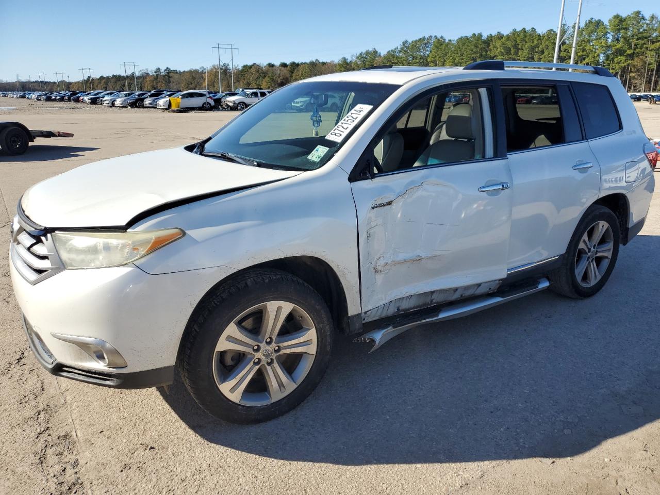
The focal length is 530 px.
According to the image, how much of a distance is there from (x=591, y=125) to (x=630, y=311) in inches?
61.8

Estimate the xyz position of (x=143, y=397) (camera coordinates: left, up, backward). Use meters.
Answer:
(1.10, -0.89, -3.11)

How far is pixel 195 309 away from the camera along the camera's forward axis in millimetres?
2539

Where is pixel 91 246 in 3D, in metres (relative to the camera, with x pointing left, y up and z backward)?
(1.10, 0.01, -2.43)

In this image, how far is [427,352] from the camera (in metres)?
3.67

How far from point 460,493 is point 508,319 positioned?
209 cm

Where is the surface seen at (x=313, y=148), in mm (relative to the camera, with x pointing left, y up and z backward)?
(99, 603, -3227)

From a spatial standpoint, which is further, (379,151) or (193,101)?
(193,101)

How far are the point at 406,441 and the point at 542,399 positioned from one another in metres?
0.95

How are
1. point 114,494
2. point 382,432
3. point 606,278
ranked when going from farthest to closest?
point 606,278 → point 382,432 → point 114,494

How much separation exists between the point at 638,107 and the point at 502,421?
57709mm

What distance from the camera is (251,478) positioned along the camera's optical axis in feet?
8.12

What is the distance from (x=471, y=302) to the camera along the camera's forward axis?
3648 mm

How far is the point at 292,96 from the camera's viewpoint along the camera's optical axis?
393 cm

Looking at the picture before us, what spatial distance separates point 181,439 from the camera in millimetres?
2754

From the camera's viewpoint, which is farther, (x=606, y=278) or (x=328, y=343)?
(x=606, y=278)

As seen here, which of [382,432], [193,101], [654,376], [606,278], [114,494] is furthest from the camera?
[193,101]

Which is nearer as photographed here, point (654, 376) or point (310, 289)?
point (310, 289)

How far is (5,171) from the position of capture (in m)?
12.0

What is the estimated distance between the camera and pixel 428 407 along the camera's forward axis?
304 centimetres

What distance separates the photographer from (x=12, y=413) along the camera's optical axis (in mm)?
2914

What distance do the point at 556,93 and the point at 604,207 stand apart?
3.50 ft

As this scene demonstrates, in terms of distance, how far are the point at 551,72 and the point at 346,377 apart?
285 cm
